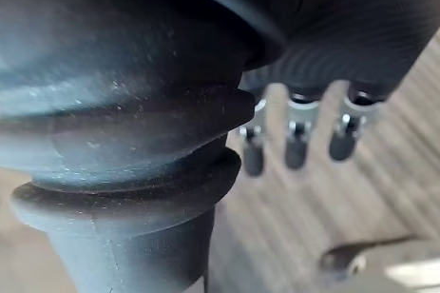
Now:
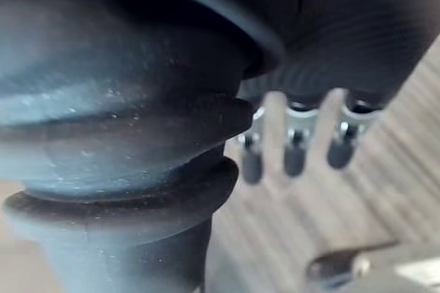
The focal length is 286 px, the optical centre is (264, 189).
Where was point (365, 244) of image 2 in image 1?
[381, 237]
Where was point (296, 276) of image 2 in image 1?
[309, 267]
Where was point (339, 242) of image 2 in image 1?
[354, 234]
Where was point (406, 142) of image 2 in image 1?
[427, 134]
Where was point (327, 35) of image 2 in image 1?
on the gripper
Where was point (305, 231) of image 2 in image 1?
[320, 223]
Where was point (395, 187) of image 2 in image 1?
[414, 181]
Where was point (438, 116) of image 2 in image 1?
out of view
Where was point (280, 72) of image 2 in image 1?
on the gripper
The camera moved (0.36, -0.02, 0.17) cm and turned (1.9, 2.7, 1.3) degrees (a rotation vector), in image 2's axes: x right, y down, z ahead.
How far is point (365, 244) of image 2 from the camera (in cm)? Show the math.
Match in image 1: (381, 237)
Lens distortion: small
With the camera's turn undone = (381, 237) rotated by (-1.9, -2.7, -1.3) degrees = (367, 243)
Parallax in x = 367 - 365 = 2 px, too small to triangulate
Depth ≈ 54.5 cm
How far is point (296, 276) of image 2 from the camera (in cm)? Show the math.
Match in image 1: (309, 267)
Lens distortion: small
With the camera's turn undone = (309, 267) rotated by (-1.9, -2.7, -1.3) degrees = (298, 276)
Parallax in x = 298 - 296 = 2 px, too small to triangulate
Depth ≈ 57.0 cm
